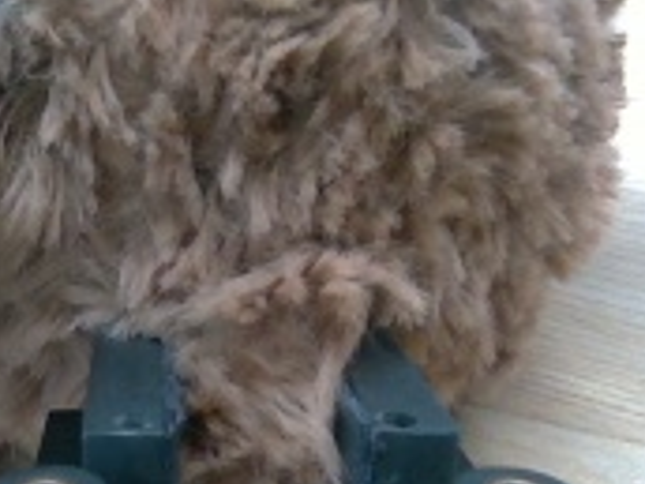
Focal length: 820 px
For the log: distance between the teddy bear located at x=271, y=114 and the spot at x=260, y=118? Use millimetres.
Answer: around 1 mm
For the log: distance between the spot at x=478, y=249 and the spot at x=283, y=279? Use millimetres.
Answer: around 25 mm
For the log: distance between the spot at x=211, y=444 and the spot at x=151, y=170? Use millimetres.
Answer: around 28 mm
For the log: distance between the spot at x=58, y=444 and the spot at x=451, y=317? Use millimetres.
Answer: around 46 mm
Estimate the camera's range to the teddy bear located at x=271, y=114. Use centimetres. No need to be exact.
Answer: around 8 cm
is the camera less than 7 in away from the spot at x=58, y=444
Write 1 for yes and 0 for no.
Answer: 1
